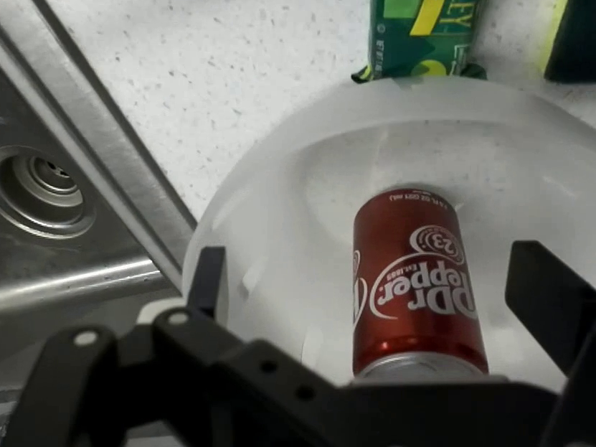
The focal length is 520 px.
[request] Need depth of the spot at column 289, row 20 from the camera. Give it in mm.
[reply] 230
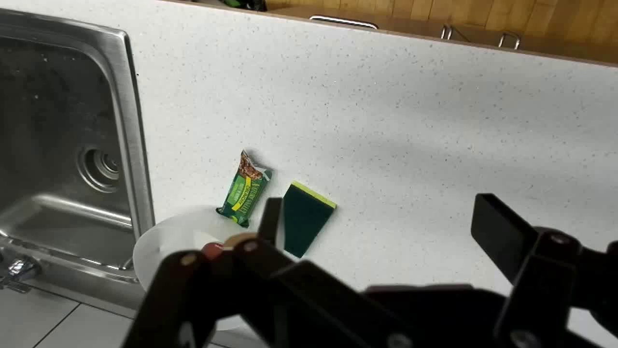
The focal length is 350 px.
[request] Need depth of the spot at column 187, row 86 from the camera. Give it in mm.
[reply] 474
